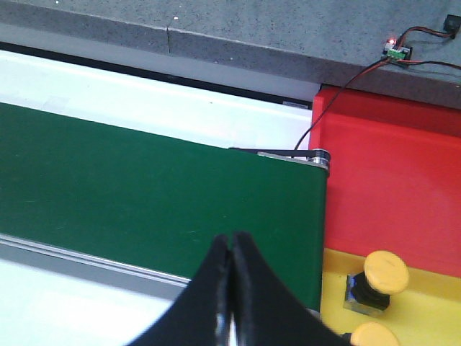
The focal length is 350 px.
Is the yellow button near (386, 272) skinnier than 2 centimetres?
Nope

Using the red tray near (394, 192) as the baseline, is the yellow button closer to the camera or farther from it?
Closer

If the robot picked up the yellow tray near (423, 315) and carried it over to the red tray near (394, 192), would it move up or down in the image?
Up

